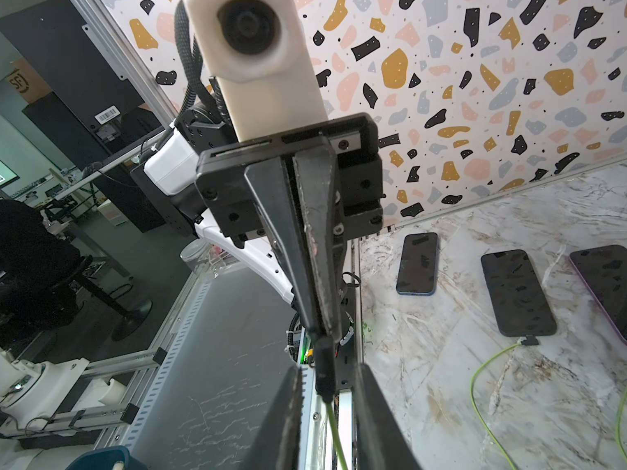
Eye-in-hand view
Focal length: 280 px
Question: Can you estimate how wide the blue-edged phone @ column 420, row 245 actually is?
(1) 0.014m
(2) 0.070m
(3) 0.154m
(4) 0.032m
Answer: 2

Question: I'd like the real length of the black phone @ column 524, row 316, please.
(1) 0.066m
(2) 0.139m
Answer: 2

Question: Tell me how far it is between the blue-edged phone @ column 420, row 245 and the black phone @ column 524, row 316.
(1) 0.101m
(2) 0.220m
Answer: 2

Question: Which one is more in the foreground, the blue-edged phone @ column 420, row 245 or the black phone @ column 524, row 316?
(1) the blue-edged phone
(2) the black phone
Answer: 2

